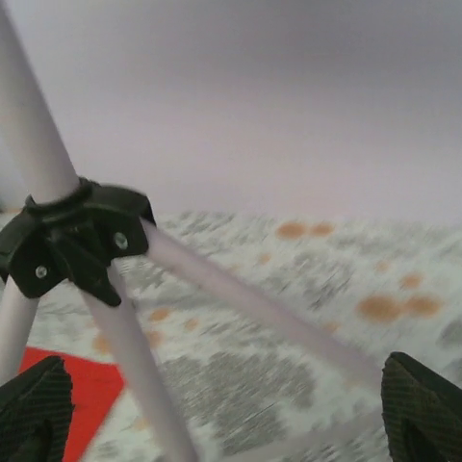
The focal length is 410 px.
**Swiping the red page near (95,375) toward the gripper: left or right, from the camera's view?**
Right

**Pulled directly away from the camera, would the black leg clamp near (59,244) lead the way ahead of the red page near (95,375)?**
No

**If a marble started at the red page near (95,375) and rolled straight toward the left edge of the photo, would it cross the photo's centre line?**
No

**To put the black leg clamp near (59,244) dead centre, is aiming the camera a bit more to the right the correct fix?**
No

**If two balls were rolled at equal speed straight from the camera, one to the red page near (95,375) and one to the stand leg near (16,310), which object would be hit later, the red page near (95,375) or the stand leg near (16,310)?**
The red page

**If the photo were rotated 90 degrees clockwise, which would be further left: the red page near (95,375) or the black leg clamp near (59,244)?**
The red page

